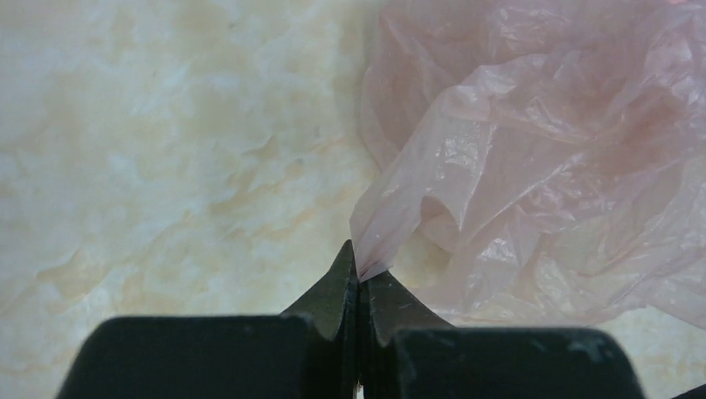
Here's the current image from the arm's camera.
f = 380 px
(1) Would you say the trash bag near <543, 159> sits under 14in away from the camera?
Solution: yep
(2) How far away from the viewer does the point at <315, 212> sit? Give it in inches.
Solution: around 11in
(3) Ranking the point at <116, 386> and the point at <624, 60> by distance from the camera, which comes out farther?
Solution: the point at <624, 60>
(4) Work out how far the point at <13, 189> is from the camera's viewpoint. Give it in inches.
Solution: around 9in
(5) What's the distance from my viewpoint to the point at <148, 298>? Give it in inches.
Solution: around 10in
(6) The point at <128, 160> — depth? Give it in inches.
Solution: around 10in
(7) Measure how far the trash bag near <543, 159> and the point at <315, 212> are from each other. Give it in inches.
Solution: around 6in
